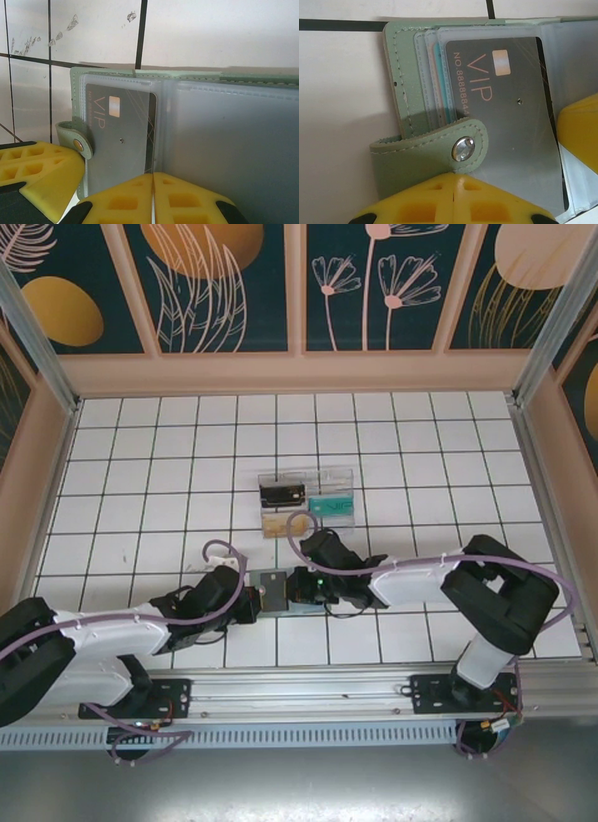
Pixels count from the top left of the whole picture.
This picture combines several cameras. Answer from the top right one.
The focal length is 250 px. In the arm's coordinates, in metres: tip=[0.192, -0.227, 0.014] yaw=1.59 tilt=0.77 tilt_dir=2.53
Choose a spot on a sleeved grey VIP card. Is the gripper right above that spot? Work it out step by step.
Sleeved grey VIP card: pixel (508, 125)
Spot straight below the gripper: (444, 182)
Gap right in the image ≈ 0.025 m
Gap up in the image ≈ 0.023 m
Image right, in the arm's axes = (cos(yaw), sin(yaw)) = (cos(1.59), sin(1.59)) = (-0.019, 1.000)
Image up, in the arm's axes = (-sin(yaw), cos(yaw)) = (-1.000, -0.019)
Move = gap right × image right + gap up × image up = 0.025 × (-0.019, 1.000) + 0.023 × (-1.000, -0.019) = (-0.023, 0.025) m
Target = tip + move = (0.192, -0.227) + (-0.023, 0.025) = (0.169, -0.202) m
Distance to move = √((-0.023)² + 0.025²) = 0.034 m
Lined up (within 0.02 m)? 0.034 ≥ 0.02, so no
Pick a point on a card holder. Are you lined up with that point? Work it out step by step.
Card holder: pixel (400, 99)
Spot straight below the gripper: (444, 182)
Gap right in the image ≈ -0.020 m
Gap up in the image ≈ 0.031 m
Image right, in the arm's axes = (cos(yaw), sin(yaw)) = (cos(1.59), sin(1.59)) = (-0.019, 1.000)
Image up, in the arm's axes = (-sin(yaw), cos(yaw)) = (-1.000, -0.019)
Move = gap right × image right + gap up × image up = -0.020 × (-0.019, 1.000) + 0.031 × (-1.000, -0.019) = (-0.031, -0.021) m
Target = tip + move = (0.192, -0.227) + (-0.031, -0.021) = (0.161, -0.248) m
Distance to move = √((-0.031)² + (-0.021)²) = 0.037 m
Lined up (within 0.02 m)? 0.037 ≥ 0.02, so no
